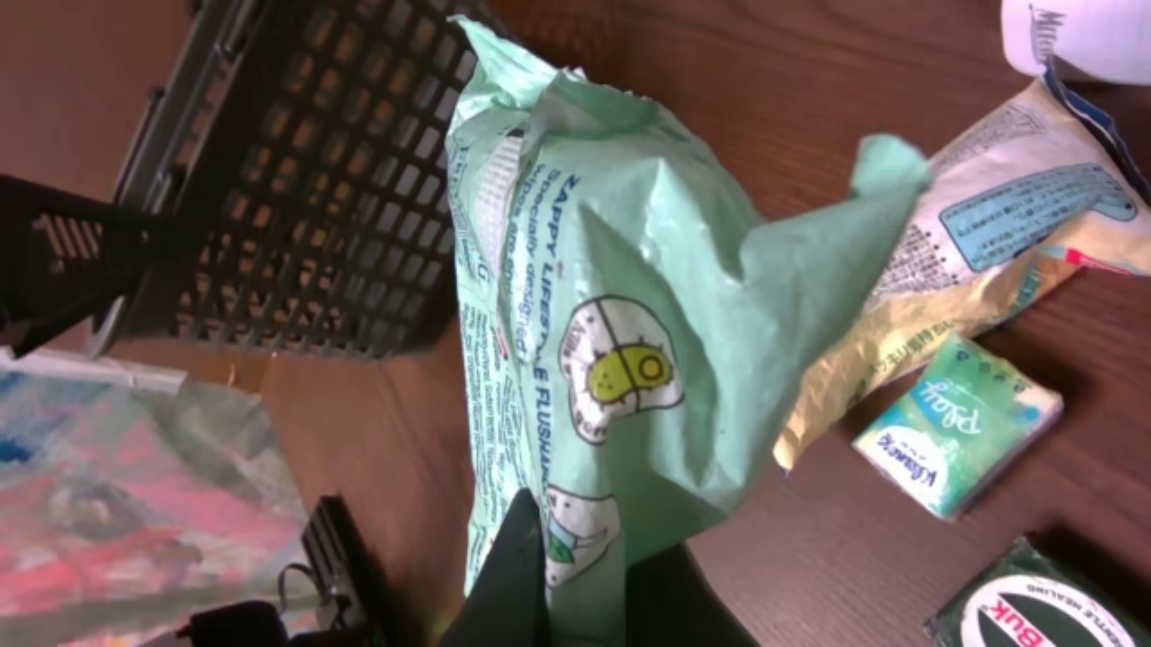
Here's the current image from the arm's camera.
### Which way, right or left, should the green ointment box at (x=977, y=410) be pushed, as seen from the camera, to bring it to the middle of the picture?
left

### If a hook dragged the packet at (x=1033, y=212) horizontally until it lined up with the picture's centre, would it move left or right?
left

